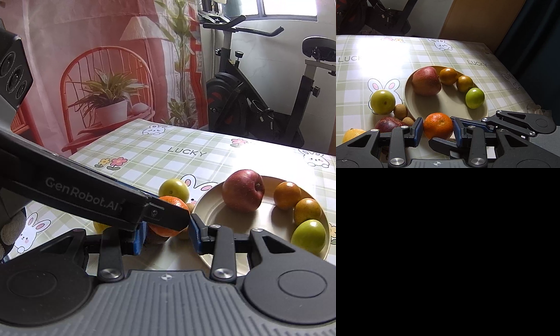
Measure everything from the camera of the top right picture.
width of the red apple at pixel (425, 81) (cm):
5.6
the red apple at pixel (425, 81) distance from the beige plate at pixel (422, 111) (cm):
6.2
